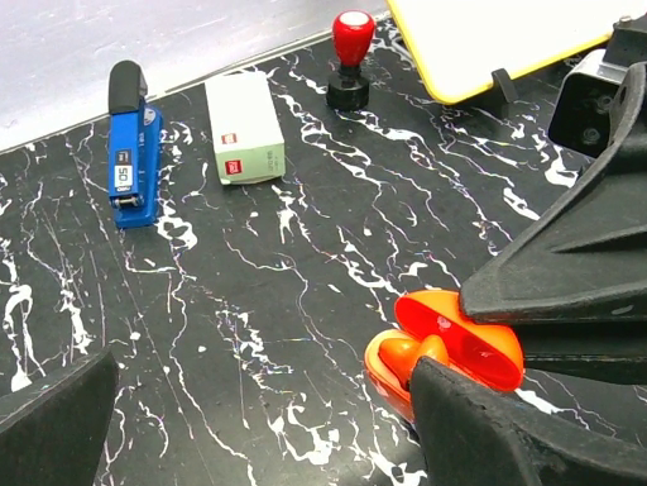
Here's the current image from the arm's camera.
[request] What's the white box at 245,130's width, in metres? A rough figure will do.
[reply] About 0.05 m, judging by the image.
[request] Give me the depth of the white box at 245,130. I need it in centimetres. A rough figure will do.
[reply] It's about 40 cm away.
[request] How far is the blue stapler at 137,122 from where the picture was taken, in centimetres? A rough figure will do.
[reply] Maybe 40 cm.
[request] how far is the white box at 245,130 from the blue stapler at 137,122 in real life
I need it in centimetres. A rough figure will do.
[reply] Estimated: 9 cm.
